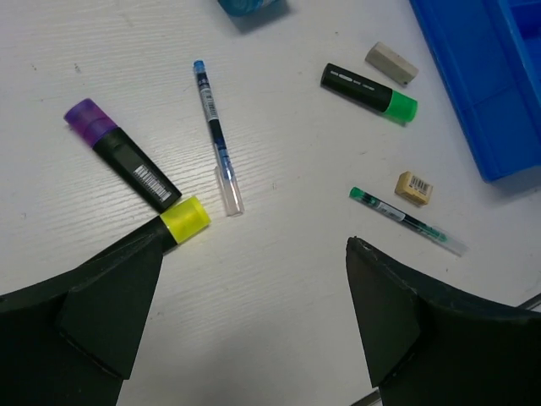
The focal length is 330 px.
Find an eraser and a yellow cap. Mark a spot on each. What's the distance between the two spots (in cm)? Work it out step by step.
Eraser: at (382, 57), depth ≈ 34.3 cm
Yellow cap: at (184, 219), depth ≈ 25.7 cm
Gap across the image ≈ 24.8 cm
Depth gap = 34.3 - 25.7 = 8.6 cm
Total distance = sqrt(gap across the image^2 + depth gap^2) = sqrt(24.8^2 + 8.6^2) = 26.2 cm
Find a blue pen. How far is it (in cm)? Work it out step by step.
Position in the image: (226, 177)
Edge pixels: (195, 63), (236, 215)
Apparent size = sqrt((236 - 195)^2 + (215 - 63)^2) = 157 px
Physical size ≈ 14.1 cm
Depth = focal length * physical size / apparent size = 330 * 14.1 / 157 = 29.6 cm
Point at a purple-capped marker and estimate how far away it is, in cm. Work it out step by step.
Position in the image: (87, 118)
Edge pixels: (74, 107), (173, 203)
Apparent size = sqrt((173 - 74)^2 + (203 - 107)^2) = 138 px
Physical size ≈ 10.4 cm
Depth = focal length * physical size / apparent size = 330 * 10.4 / 138 = 24.9 cm
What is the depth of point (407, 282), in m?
0.09
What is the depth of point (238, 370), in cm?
26.4
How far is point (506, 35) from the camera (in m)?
0.31
